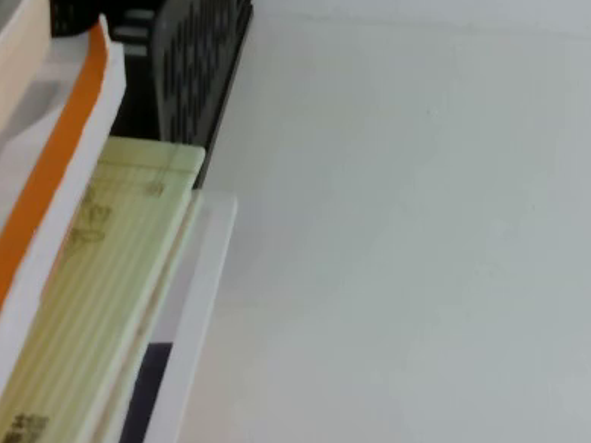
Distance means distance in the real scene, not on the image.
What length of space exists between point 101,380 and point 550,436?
16.8cm

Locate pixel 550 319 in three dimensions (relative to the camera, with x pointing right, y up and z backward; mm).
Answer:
(101, -39, -357)

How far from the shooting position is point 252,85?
490 millimetres

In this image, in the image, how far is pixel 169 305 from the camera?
11.29 inches

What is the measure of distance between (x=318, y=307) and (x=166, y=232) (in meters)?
0.113

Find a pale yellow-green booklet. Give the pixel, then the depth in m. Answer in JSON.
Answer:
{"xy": [63, 427], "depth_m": 0.204}

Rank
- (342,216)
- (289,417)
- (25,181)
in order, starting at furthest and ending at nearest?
1. (342,216)
2. (289,417)
3. (25,181)

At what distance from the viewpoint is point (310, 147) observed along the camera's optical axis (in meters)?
0.447

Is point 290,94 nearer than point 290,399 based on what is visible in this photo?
No

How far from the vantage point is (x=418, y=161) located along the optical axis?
44.1 centimetres

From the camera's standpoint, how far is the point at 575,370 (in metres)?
0.336

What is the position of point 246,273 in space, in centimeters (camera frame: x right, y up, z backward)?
(-2.0, -2.1, -37.3)

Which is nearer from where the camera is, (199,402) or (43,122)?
(43,122)

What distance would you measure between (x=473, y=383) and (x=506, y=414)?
18 millimetres

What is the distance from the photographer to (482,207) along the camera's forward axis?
41.4 cm

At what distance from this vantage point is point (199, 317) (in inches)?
11.47

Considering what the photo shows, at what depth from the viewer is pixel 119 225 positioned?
0.854 feet

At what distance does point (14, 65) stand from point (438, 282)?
0.193m

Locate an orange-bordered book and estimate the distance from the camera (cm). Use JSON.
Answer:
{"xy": [17, 290], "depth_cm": 19.8}
